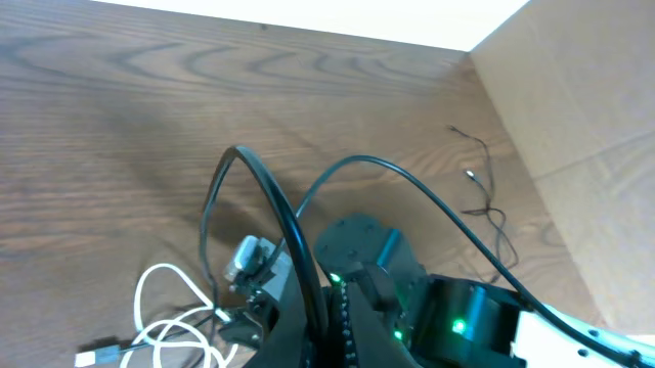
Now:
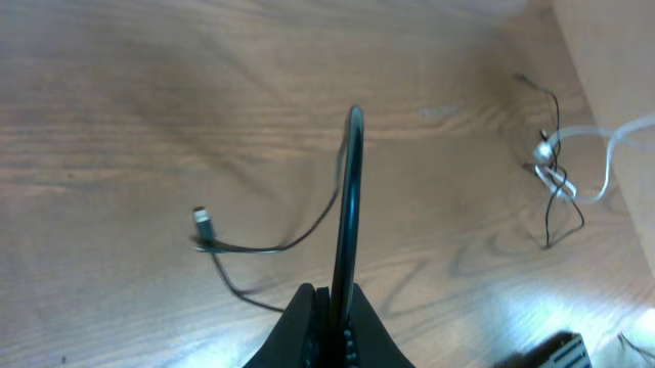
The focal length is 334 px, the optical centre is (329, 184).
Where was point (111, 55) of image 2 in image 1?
[55, 126]
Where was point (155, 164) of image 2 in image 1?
[95, 227]
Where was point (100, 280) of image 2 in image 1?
[25, 355]
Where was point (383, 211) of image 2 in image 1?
hidden
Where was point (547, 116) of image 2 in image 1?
[479, 161]
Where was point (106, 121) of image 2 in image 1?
[46, 188]
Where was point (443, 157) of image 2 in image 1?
[386, 205]
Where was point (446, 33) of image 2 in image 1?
[381, 93]
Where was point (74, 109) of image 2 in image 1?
[11, 179]
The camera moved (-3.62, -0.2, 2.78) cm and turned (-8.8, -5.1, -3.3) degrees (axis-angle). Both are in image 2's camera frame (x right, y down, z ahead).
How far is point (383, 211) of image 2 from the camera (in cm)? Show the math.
In image 1: hidden, so can't triangulate
Depth by eye: about 47.2 cm
